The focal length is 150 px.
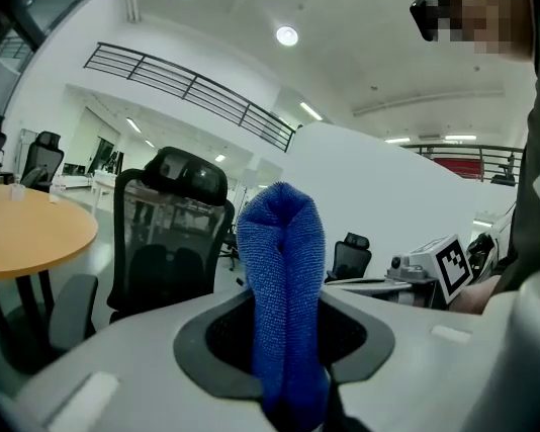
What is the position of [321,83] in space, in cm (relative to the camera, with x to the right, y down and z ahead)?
(160.1, -436.1, 386.1)

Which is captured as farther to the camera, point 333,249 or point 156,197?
point 333,249

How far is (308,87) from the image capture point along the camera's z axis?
3.83m

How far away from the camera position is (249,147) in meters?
3.71

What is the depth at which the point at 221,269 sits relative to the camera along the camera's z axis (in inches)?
87.88

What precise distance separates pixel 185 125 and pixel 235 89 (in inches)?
61.90

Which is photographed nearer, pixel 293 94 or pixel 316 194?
pixel 316 194

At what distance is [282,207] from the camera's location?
109mm

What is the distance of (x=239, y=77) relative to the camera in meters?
3.19

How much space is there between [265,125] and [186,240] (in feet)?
13.27

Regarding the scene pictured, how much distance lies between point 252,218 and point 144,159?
7.53 metres

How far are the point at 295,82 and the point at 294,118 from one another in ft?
4.80

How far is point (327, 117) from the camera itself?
4667 millimetres

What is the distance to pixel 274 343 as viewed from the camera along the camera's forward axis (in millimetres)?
85

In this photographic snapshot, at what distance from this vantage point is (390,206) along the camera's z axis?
1.66 metres

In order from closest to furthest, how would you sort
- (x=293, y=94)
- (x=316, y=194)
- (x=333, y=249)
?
1. (x=333, y=249)
2. (x=316, y=194)
3. (x=293, y=94)

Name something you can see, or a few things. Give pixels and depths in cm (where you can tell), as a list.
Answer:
- chair (172,237): 57.9 cm
- armrest (70,308)

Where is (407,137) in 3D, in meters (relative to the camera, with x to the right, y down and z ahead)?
(5.533, -3.234, 4.392)
